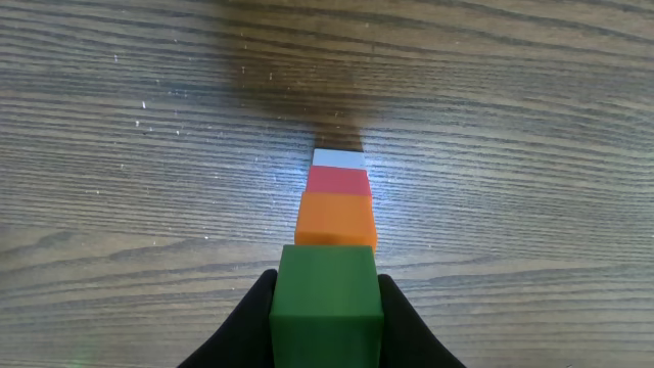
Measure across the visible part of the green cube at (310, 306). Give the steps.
Real span ≈ 2.5 cm
Endpoints: (272, 306), (381, 306)
Span in the image = 381 − 272 = 109 px
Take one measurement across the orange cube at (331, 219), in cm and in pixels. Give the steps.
Real span ≈ 2.5 cm
Endpoints: (298, 217), (374, 223)
Span in the image = √((374 − 298)² + (223 − 217)²) = 76 px
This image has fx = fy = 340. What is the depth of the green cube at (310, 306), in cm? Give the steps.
Distance = focal length × real span / span in the image = 340 × 2.5 / 109 = 7.8 cm
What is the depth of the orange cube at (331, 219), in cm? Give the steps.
Distance = focal length × real span / span in the image = 340 × 2.5 / 76 = 11.2 cm
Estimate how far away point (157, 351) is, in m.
0.243
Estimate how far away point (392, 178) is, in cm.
17.9
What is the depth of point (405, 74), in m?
0.155
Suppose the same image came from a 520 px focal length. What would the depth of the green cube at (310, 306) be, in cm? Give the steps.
Distance = focal length × real span / span in the image = 520 × 2.5 / 109 = 11.9 cm
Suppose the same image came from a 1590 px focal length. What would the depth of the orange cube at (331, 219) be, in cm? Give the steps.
Distance = focal length × real span / span in the image = 1590 × 2.5 / 76 = 52.3 cm
